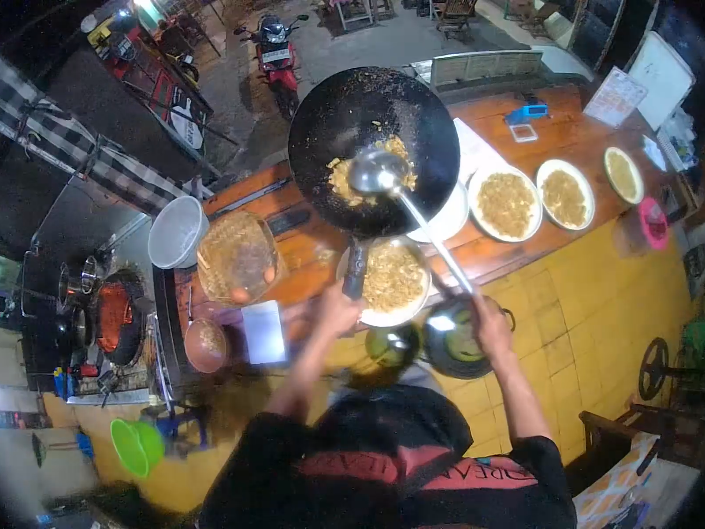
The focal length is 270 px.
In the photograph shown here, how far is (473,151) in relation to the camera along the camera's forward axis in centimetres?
67.8

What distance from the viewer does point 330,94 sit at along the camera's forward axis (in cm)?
47.0

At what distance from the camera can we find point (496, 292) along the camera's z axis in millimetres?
1261

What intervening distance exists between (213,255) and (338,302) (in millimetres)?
438

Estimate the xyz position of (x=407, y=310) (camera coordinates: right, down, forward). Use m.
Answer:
(0.128, 0.107, 0.619)

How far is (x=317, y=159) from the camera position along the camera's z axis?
0.527 meters

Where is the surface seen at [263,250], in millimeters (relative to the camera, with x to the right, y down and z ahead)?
(-237, -36, 698)

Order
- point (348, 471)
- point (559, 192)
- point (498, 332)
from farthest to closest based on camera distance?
1. point (559, 192)
2. point (498, 332)
3. point (348, 471)

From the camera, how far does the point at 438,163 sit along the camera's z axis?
1.810 feet

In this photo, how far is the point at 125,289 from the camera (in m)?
0.907

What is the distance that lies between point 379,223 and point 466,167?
318mm

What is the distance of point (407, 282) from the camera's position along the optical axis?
0.620m

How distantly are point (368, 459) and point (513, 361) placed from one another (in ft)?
1.085

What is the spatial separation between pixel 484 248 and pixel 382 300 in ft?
0.942

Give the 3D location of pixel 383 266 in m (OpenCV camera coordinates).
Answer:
(0.072, 0.005, 0.625)

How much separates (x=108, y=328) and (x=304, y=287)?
44.31 inches

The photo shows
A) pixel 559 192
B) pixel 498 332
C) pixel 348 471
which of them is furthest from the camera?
pixel 559 192

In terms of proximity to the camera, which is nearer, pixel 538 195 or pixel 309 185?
pixel 309 185

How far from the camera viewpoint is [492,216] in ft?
2.010

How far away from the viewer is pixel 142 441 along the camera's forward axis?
76.4 cm

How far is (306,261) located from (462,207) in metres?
0.416

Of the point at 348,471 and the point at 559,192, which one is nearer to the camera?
the point at 348,471
